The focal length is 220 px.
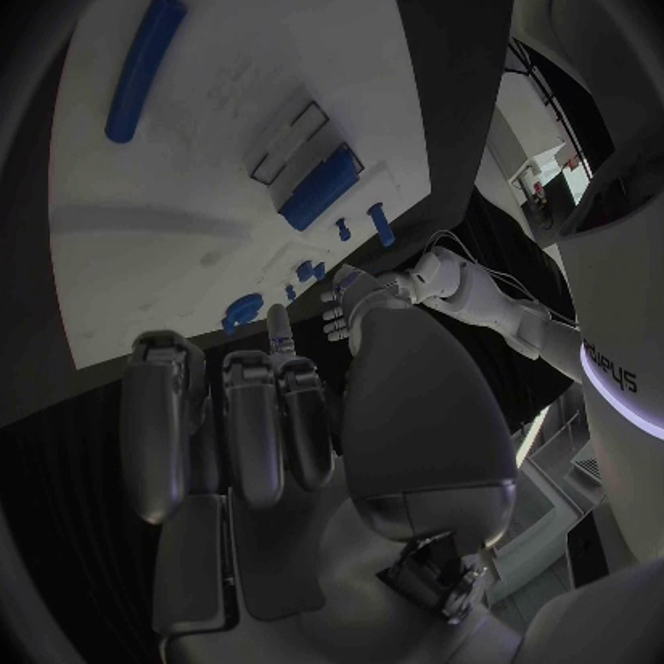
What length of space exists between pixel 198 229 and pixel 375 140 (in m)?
0.153

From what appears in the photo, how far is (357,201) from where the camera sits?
0.743 ft

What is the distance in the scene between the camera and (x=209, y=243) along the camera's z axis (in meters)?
0.148

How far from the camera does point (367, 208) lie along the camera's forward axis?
250mm

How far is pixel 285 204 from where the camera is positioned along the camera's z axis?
0.151m

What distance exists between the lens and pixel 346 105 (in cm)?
11.4

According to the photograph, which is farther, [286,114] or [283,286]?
[283,286]

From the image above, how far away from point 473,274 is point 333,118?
412 mm

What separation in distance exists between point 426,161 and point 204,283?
272 mm

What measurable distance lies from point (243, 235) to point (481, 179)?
1602 millimetres

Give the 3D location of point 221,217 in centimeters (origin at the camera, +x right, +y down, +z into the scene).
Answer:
(-8.8, -7.2, 15.0)

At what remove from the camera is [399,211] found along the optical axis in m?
0.310

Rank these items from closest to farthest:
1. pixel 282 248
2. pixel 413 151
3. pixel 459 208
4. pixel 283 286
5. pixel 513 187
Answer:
pixel 413 151 < pixel 282 248 < pixel 283 286 < pixel 459 208 < pixel 513 187

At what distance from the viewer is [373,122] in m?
0.137

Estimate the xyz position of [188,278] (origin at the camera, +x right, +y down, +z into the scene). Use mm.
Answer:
(-127, -38, 166)

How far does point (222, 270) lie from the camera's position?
7.53 inches

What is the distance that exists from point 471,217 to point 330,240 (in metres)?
1.329

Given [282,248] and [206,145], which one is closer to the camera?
[206,145]

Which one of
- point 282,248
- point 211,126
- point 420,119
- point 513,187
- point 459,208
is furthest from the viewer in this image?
point 513,187

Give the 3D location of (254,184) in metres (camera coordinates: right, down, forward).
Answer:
(-0.058, -0.088, 0.141)

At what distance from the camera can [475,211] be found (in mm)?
1141

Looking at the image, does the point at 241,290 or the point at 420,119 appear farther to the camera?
the point at 241,290

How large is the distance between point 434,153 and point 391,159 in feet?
0.238
